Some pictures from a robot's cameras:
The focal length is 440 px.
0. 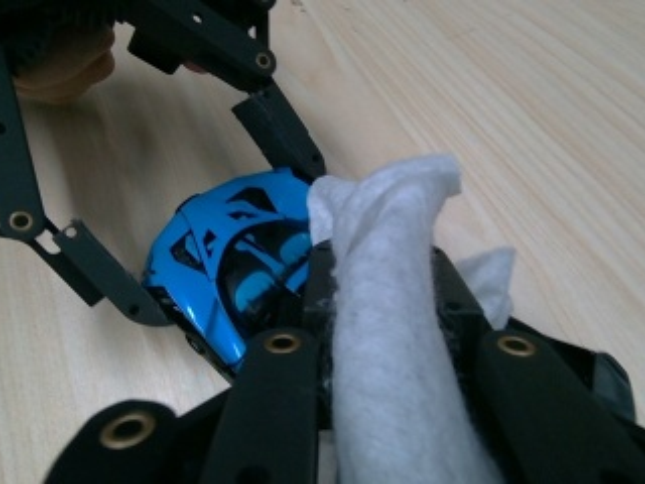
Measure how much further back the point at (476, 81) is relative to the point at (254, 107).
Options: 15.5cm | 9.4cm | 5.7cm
5.7cm

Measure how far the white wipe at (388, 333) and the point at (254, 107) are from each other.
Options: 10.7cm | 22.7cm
10.7cm

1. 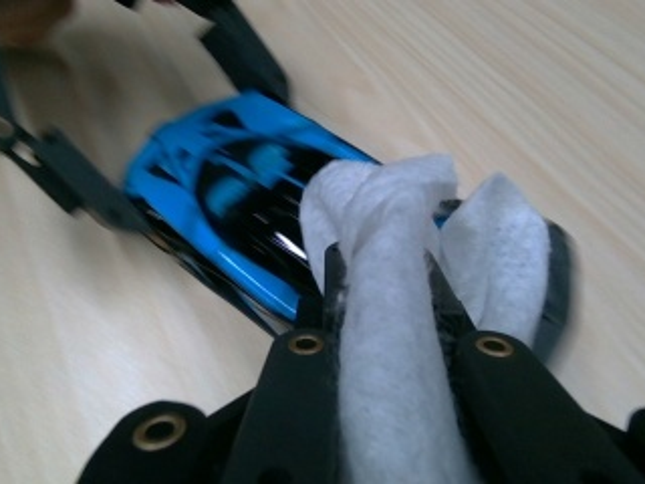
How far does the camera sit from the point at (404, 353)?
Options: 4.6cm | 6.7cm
6.7cm

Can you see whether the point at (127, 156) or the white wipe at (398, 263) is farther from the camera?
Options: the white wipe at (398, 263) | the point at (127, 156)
the point at (127, 156)

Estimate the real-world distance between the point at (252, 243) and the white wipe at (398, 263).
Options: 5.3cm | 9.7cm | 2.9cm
5.3cm

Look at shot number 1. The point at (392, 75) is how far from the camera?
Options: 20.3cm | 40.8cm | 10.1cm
20.3cm

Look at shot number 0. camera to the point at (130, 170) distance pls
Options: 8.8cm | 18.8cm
18.8cm

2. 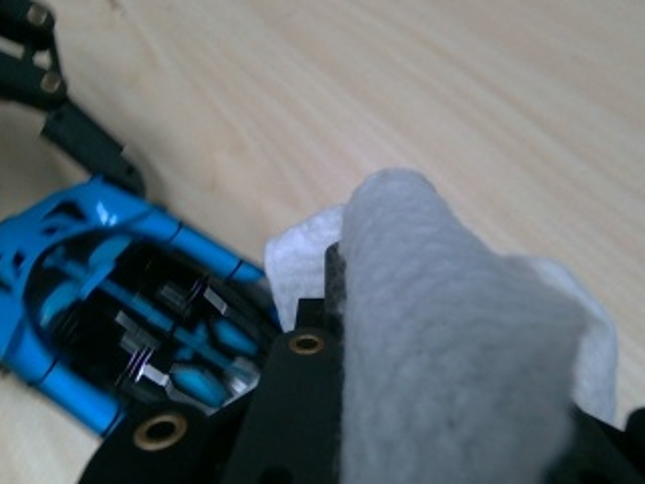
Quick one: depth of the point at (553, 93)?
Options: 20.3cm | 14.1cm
20.3cm

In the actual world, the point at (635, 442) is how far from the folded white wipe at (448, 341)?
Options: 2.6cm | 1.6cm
2.6cm

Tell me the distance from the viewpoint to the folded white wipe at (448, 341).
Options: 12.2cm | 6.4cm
6.4cm

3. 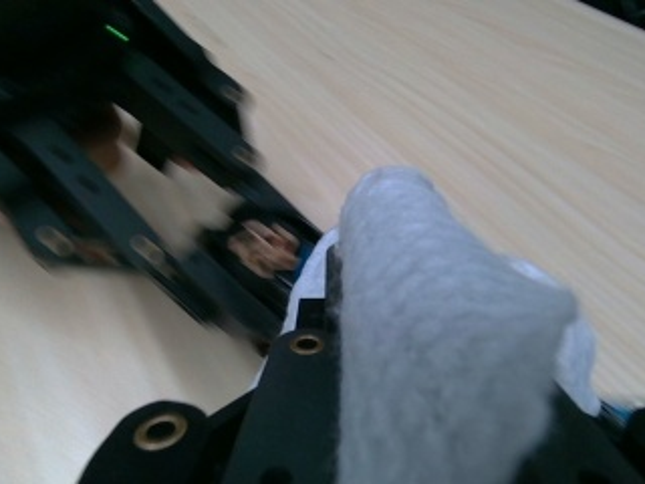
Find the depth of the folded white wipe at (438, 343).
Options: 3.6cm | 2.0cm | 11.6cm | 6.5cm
6.5cm

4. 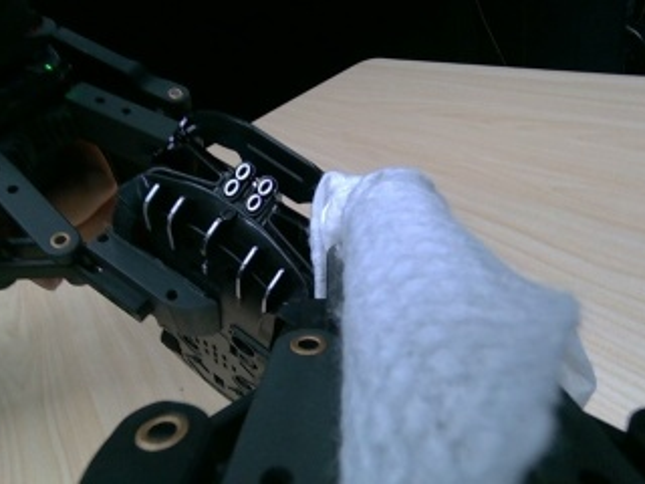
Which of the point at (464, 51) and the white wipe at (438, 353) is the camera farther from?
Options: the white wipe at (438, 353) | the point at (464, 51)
the point at (464, 51)

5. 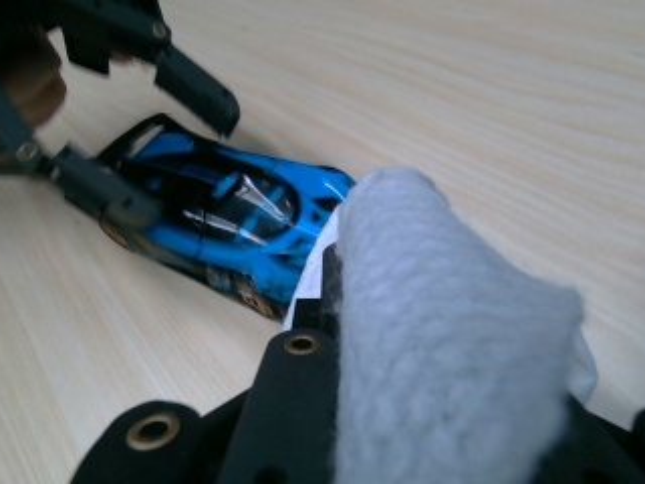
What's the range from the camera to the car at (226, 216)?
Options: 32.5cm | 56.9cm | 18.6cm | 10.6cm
18.6cm

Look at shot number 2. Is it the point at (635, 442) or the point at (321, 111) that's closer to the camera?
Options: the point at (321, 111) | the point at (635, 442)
the point at (635, 442)

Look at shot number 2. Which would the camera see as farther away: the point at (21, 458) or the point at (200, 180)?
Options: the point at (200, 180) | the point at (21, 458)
the point at (200, 180)

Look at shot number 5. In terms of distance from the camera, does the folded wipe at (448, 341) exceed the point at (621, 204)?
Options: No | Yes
No

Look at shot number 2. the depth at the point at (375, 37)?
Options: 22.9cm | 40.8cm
22.9cm

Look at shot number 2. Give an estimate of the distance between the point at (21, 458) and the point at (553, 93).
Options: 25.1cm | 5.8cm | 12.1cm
25.1cm

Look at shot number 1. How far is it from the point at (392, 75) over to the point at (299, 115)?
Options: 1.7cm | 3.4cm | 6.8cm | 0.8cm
6.8cm

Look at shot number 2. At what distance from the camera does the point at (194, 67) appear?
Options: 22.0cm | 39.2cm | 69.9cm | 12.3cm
22.0cm

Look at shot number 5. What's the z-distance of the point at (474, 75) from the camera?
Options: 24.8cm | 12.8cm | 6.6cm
24.8cm

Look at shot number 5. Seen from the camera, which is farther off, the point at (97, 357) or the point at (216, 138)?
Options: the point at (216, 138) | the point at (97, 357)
the point at (216, 138)

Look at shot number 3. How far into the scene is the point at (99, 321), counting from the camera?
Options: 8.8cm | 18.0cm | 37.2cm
18.0cm

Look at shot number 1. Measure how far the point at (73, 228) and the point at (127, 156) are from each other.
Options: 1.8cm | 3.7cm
3.7cm

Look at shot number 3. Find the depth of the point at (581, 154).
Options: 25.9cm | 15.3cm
25.9cm

